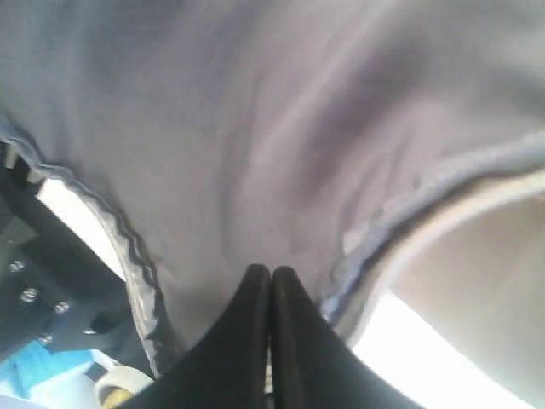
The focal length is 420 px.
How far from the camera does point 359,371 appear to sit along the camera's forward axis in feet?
0.232

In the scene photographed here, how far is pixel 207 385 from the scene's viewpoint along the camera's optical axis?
63mm

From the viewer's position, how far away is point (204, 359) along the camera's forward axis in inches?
2.83

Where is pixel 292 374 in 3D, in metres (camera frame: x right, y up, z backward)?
(0.003, -0.031, -0.069)

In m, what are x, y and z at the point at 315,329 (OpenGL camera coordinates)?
(0.009, -0.029, -0.085)

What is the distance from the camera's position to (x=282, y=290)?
0.328ft

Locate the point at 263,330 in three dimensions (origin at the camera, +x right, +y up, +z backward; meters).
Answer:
(-0.002, -0.030, -0.088)

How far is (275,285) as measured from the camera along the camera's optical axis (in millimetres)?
103

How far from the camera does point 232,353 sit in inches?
2.92

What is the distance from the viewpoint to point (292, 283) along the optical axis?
0.344 feet

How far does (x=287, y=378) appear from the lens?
0.068 metres

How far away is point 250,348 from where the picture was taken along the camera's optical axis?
76 mm
